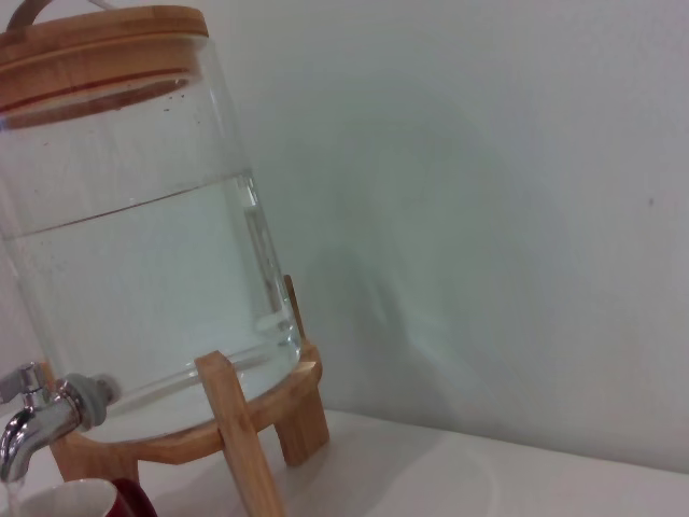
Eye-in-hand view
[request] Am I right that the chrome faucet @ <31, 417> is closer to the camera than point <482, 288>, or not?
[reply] yes
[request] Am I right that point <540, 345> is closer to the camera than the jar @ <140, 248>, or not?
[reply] no
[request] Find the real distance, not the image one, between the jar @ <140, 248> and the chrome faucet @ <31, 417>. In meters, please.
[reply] Around 0.106 m, point to point.
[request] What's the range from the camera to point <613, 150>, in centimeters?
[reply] That's 35.6 cm.
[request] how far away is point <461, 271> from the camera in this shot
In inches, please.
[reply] Its depth is about 17.7 in.
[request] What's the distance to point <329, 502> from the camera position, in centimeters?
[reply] I'd estimate 45.3 cm.
